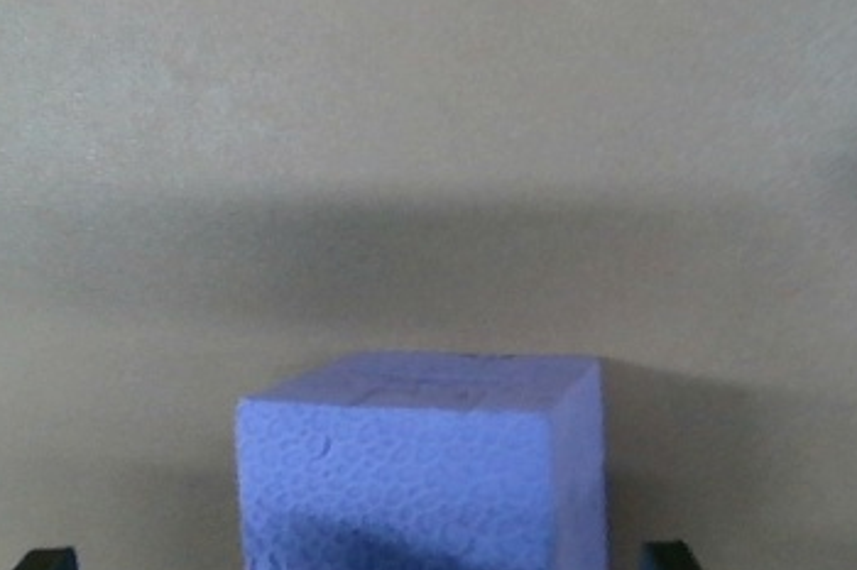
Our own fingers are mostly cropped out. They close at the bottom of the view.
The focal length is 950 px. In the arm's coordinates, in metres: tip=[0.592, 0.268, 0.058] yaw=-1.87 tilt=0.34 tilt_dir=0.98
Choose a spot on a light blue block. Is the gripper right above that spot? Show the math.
Light blue block: at (422, 490)
Spot straight below the gripper: (362, 558)
Error right in the image ≈ 0.011 m
Error up in the image ≈ 0.013 m
Image right, in the arm's axes = (cos(yaw), sin(yaw)) = (cos(-1.87), sin(-1.87)) = (-0.295, -0.956)
Image up, in the arm's axes = (-sin(yaw), cos(yaw)) = (0.956, -0.295)
Move = error right * image right + error up * image up = 0.011 * (-0.295, -0.956) + 0.013 * (0.956, -0.295) = (0.009, -0.014) m
Goal = tip + move = (0.592, 0.268) + (0.009, -0.014) = (0.601, 0.254) m
Distance to move = sqrt(0.009^2 + (-0.014)^2) = 0.017 m
Lined up (within 0.02 m)? 0.017 < 0.02, so yes
